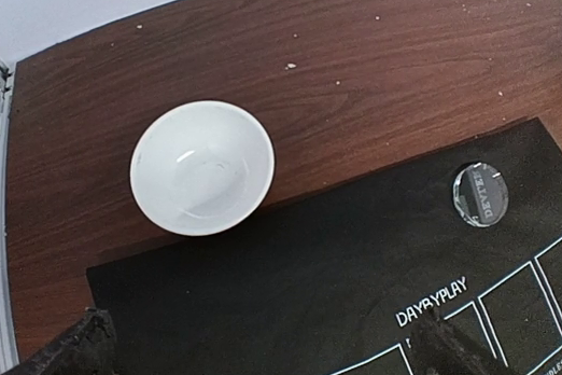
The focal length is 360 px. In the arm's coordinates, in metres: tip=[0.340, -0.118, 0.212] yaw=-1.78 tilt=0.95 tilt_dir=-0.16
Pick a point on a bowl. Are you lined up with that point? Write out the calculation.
Bowl: pixel (201, 168)
Spot straight below the gripper: (282, 337)
Gap right in the image ~ -0.070 m
Gap up in the image ~ 0.146 m
Image right, in the arm's axes = (cos(yaw), sin(yaw)) = (cos(-1.78), sin(-1.78)) = (-0.208, -0.978)
Image up, in the arm's axes = (-sin(yaw), cos(yaw)) = (0.978, -0.208)
Move = gap right * image right + gap up * image up = -0.070 * (-0.208, -0.978) + 0.146 * (0.978, -0.208) = (0.157, 0.038) m
New position = tip + move = (0.340, -0.118) + (0.157, 0.038) = (0.497, -0.080) m
Length of the move = sqrt(0.157**2 + 0.038**2) = 0.162 m
Lined up (within 0.02 m)? 0.162 >= 0.02, so no
